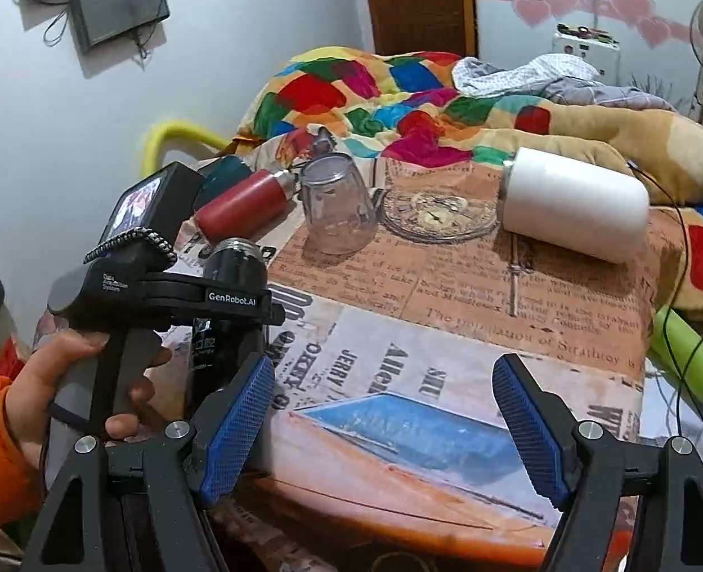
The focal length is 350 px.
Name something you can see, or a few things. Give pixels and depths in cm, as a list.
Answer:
- colourful quilt [392, 89]: 88.0 cm
- table [447, 347]: 26.2 cm

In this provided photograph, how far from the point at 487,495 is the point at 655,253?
33.4 centimetres

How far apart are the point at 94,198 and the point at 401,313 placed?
1.328 metres

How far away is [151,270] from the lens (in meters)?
0.163

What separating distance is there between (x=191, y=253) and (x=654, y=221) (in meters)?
0.676

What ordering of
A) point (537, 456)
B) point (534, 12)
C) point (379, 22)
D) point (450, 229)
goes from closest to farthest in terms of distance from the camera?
1. point (537, 456)
2. point (450, 229)
3. point (534, 12)
4. point (379, 22)

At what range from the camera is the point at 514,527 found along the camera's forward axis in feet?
0.540

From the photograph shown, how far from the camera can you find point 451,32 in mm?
2079

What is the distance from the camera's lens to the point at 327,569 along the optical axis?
284 millimetres

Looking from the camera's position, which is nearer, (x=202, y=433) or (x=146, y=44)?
(x=202, y=433)

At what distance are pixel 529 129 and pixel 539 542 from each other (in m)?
0.732

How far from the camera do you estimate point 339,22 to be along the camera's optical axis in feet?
6.859

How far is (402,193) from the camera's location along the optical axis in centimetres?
40.1

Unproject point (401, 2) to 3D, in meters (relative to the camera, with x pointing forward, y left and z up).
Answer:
(2.059, -0.341, 2.231)

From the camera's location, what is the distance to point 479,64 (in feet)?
2.849

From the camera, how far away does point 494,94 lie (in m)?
0.731

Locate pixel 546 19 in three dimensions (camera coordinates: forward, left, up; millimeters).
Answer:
(1289, -1061, 1494)

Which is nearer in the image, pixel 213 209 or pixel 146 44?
pixel 213 209
